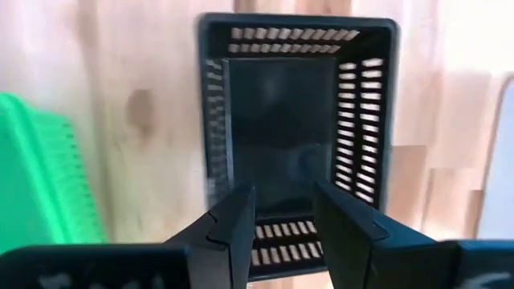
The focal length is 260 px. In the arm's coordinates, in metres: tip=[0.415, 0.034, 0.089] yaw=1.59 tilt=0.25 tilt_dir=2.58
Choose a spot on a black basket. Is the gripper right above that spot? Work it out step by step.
Black basket: pixel (293, 137)
Spot straight below the gripper: (258, 151)
Error right in the picture ~ 0.027 m
Error up in the picture ~ 0.010 m
Picture right, in the arm's axes = (cos(yaw), sin(yaw)) = (cos(1.59), sin(1.59)) = (-0.019, 1.000)
Picture up, in the arm's axes = (-sin(yaw), cos(yaw)) = (-1.000, -0.019)
Move = error right * picture right + error up * picture up = 0.027 * (-0.019, 1.000) + 0.010 * (-1.000, -0.019) = (-0.011, 0.027) m
Goal = tip + move = (0.415, 0.034) + (-0.011, 0.027) = (0.404, 0.061) m
Length of the move = sqrt((-0.011)**2 + 0.027**2) = 0.029 m
Lined up (within 0.02 m)? 0.029 >= 0.02, so no
